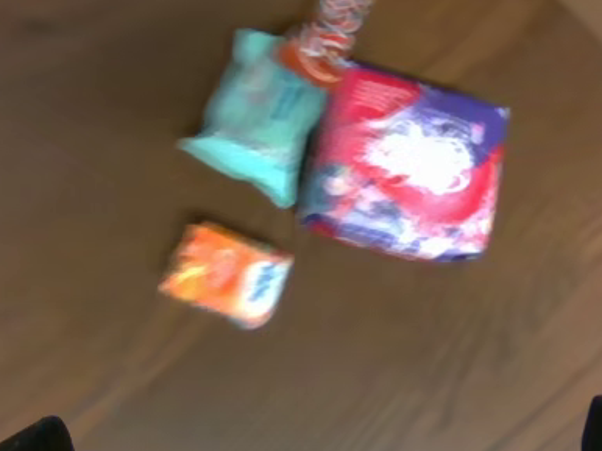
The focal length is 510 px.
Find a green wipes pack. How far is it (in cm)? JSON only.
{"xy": [265, 105], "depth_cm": 38.0}
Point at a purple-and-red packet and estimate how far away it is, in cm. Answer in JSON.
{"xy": [404, 175], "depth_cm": 35.6}
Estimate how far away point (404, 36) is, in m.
0.44
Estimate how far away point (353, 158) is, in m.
0.36
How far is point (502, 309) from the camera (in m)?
0.41
